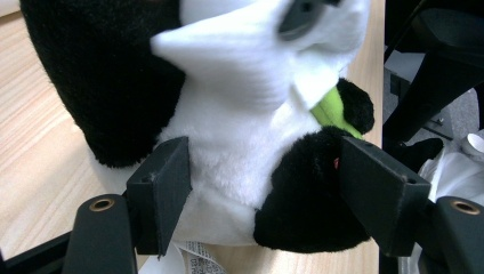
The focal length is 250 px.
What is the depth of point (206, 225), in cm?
11.8
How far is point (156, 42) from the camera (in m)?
0.079
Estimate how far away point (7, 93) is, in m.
0.188
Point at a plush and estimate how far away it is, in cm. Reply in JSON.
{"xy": [168, 70], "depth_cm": 8.7}
